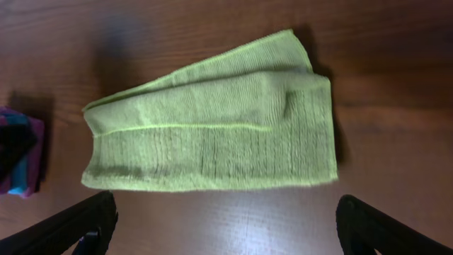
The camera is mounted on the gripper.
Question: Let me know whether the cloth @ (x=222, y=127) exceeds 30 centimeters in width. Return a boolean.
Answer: false

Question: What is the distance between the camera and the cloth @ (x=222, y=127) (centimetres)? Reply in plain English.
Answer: The camera is separated from the cloth @ (x=222, y=127) by 22.7 centimeters.

